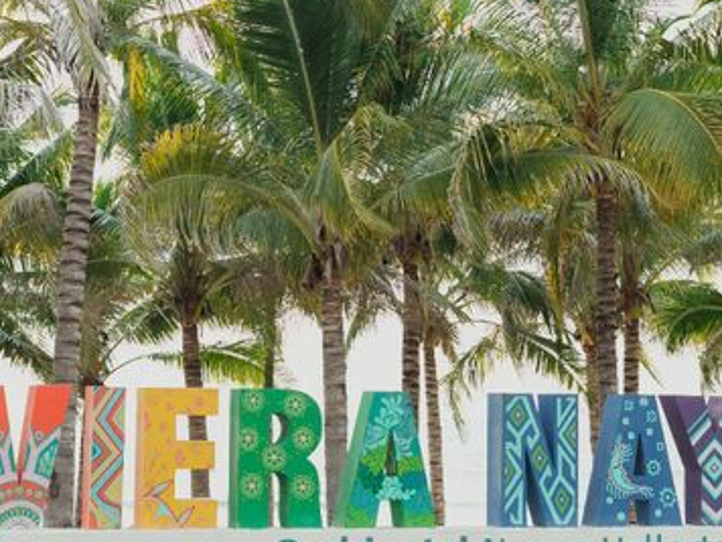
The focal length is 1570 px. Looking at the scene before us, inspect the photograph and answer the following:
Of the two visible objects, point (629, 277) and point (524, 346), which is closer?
point (629, 277)

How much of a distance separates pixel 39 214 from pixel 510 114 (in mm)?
9533

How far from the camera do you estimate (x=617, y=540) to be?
58.4ft

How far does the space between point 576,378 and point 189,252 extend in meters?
10.2

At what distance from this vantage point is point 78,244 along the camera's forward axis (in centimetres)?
1856

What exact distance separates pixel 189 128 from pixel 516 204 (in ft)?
13.5

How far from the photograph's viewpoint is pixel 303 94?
19.2 meters

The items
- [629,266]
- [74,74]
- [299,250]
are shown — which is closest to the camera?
[74,74]

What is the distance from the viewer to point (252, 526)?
662 inches

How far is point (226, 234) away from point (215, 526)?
5252mm

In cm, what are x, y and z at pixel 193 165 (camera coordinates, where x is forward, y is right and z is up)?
(1906, -203, 128)

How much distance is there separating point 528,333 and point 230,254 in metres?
9.54

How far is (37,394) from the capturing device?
16.3m

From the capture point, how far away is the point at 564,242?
23953 millimetres

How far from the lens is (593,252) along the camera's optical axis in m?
29.1

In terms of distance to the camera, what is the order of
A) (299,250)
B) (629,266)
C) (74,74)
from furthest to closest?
1. (629,266)
2. (299,250)
3. (74,74)

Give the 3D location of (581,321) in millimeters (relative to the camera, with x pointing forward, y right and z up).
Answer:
(32057, 4462, -1024)

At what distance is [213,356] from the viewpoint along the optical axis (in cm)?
3523

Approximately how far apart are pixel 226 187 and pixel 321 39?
213 centimetres

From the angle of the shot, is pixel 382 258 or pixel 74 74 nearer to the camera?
pixel 74 74

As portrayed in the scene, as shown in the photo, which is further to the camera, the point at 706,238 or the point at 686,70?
the point at 706,238

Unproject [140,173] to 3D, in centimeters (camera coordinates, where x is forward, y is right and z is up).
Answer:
(1934, -271, 120)

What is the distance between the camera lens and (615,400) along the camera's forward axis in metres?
18.0
